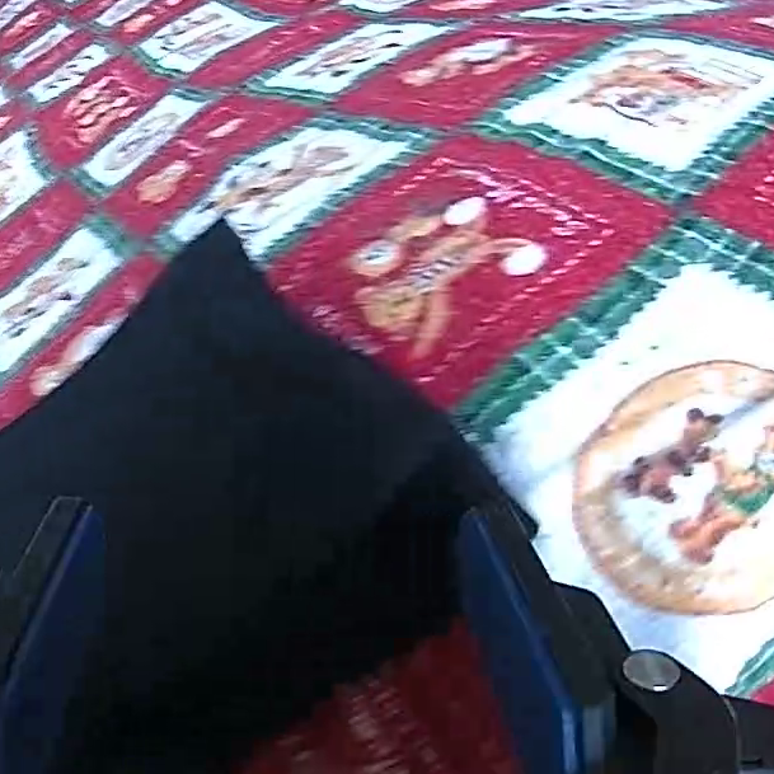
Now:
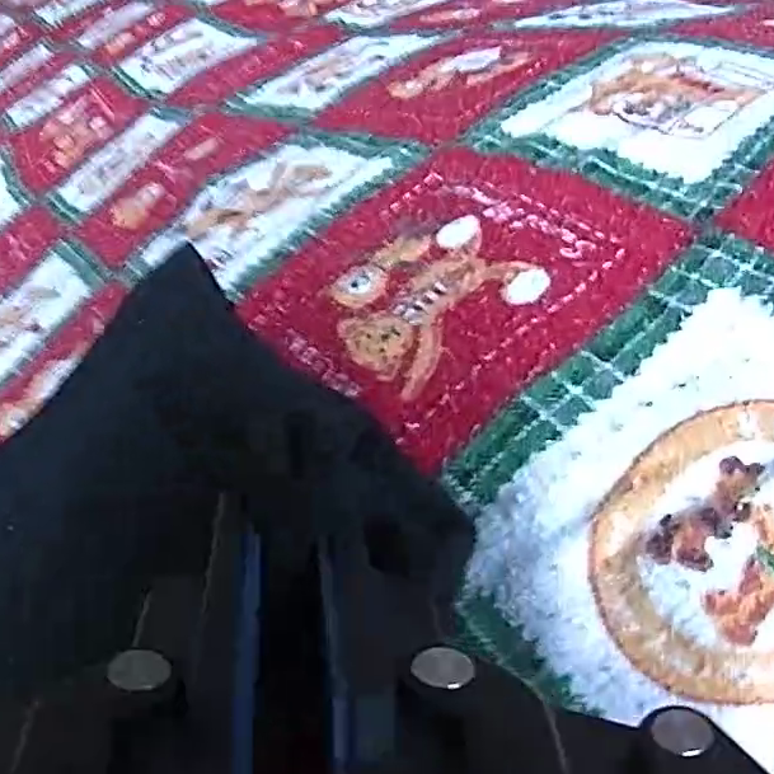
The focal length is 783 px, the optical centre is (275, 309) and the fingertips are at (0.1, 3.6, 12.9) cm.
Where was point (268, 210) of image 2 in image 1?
[291, 188]
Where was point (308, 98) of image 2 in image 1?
[325, 82]
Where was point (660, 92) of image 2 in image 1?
[651, 86]
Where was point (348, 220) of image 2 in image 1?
[366, 198]
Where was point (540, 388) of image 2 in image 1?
[533, 347]
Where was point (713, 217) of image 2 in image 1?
[690, 202]
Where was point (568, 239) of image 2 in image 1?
[562, 219]
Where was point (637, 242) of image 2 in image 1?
[622, 222]
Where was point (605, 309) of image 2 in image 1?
[591, 281]
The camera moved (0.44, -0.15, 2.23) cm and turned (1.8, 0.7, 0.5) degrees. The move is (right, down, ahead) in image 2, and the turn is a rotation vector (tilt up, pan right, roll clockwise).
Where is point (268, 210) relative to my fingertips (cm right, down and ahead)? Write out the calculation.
Match in image 1: (291, 188)
Lens distortion: too large to triangulate
Estimated depth ≈ 25.4 cm
Right of the camera = (x - centre x) · depth / focal length = (268 - 275) · 25.4 / 783 = -0.2 cm
Down from the camera = (y - centre y) · depth / focal length = (210 - 309) · 25.4 / 783 = -3.2 cm
Offset = (right, down, depth) - fingertips = (-0.2, -3.2, 25.4) - (0.1, 3.6, 12.9) = (-0.3, -6.8, 12.5) cm
Is that point where the fingertips would close? no
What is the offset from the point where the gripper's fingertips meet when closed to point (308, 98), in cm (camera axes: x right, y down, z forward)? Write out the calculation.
Match in image 1: (325, 82)
Lens distortion: too large to triangulate
Estimated depth ≈ 33.5 cm
Right of the camera ≈ 1.4 cm
Down from the camera ≈ -9.3 cm
Offset = (right, down, depth) - fingertips = (1.4, -9.3, 33.5) - (0.1, 3.6, 12.9) = (1.3, -12.9, 20.6) cm
Is that point where the fingertips would close? no
